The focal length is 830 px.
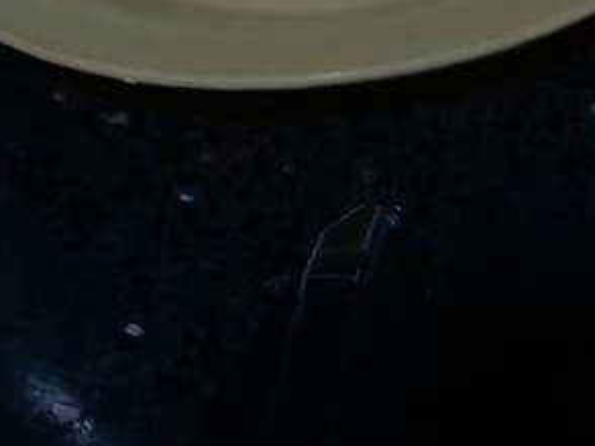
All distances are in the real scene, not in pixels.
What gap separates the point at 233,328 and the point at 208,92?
5.7 centimetres

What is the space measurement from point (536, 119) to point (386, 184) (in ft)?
0.105

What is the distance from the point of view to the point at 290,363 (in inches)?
3.00

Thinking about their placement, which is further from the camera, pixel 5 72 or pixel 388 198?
pixel 5 72

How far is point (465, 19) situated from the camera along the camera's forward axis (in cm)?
15.9

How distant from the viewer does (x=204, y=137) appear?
16.6 cm

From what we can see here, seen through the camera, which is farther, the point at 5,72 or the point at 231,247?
the point at 5,72

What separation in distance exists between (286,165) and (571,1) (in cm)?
6.4

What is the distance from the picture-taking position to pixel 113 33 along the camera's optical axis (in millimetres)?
173

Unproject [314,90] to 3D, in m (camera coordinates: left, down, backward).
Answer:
(-0.004, -0.027, -0.169)

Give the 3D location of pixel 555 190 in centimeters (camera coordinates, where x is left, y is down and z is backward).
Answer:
(-4.5, -0.6, -14.2)

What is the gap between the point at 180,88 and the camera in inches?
6.93

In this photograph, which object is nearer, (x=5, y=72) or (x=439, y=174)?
(x=439, y=174)

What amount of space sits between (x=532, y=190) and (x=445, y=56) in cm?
3.0

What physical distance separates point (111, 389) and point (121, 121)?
0.060 metres

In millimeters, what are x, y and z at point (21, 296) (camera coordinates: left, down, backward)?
(45, 12, -151)

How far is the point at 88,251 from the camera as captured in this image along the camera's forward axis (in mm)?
154

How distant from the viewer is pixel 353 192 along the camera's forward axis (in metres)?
0.150

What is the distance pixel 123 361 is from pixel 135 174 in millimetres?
40

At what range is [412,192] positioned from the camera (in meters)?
0.147

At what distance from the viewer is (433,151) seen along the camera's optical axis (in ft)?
0.500
